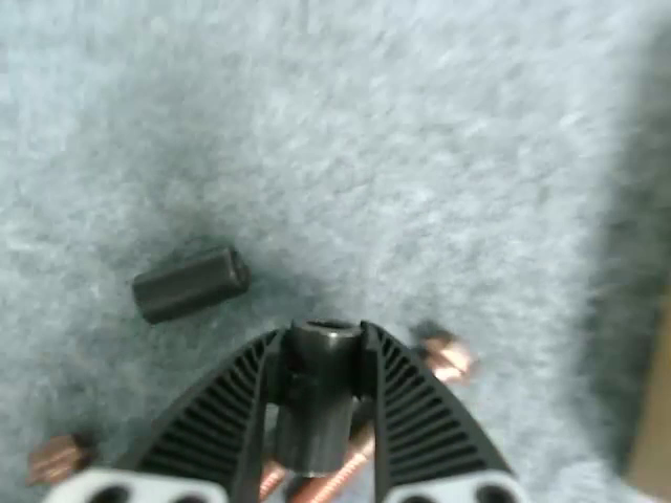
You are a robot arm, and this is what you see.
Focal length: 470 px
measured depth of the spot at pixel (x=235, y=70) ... 18.5cm
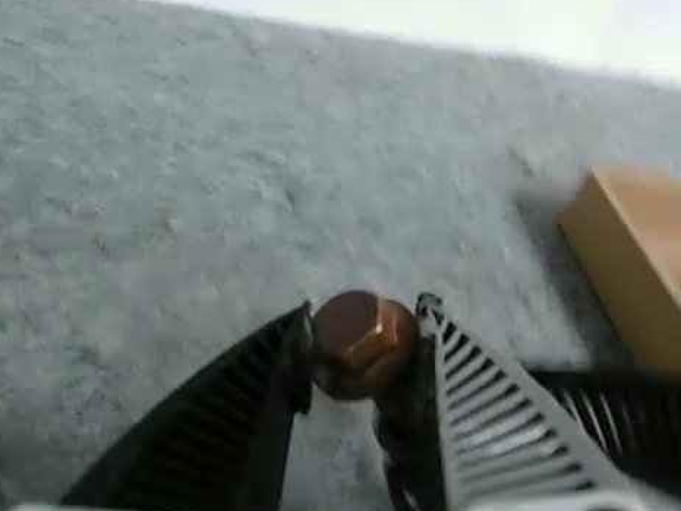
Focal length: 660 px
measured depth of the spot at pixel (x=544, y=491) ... 8.1cm
